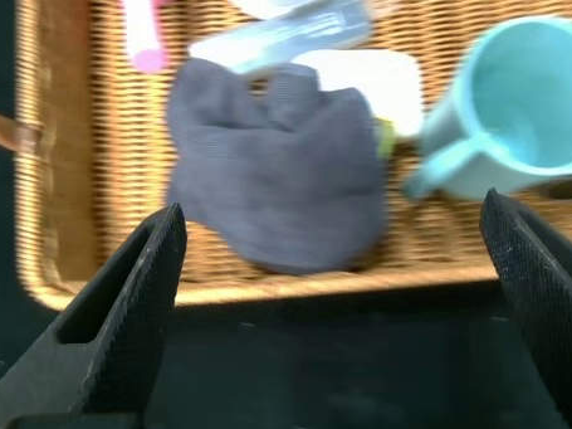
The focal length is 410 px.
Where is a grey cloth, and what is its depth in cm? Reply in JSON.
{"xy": [278, 175], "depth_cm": 20.8}
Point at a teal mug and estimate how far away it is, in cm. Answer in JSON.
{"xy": [527, 123], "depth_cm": 25.7}
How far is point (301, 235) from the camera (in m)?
0.219
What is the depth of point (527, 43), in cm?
20.7
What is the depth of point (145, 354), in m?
0.089
